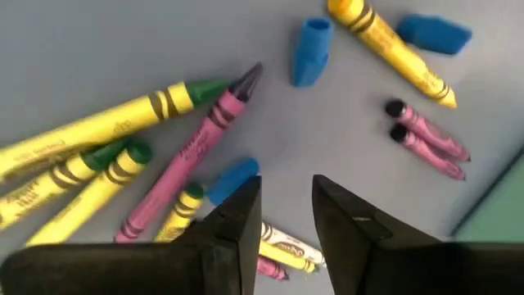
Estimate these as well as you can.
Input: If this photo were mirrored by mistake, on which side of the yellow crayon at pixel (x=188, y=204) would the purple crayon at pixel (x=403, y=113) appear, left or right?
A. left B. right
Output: A
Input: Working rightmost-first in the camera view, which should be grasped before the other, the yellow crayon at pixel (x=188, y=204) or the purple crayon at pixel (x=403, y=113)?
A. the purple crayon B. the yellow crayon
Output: A
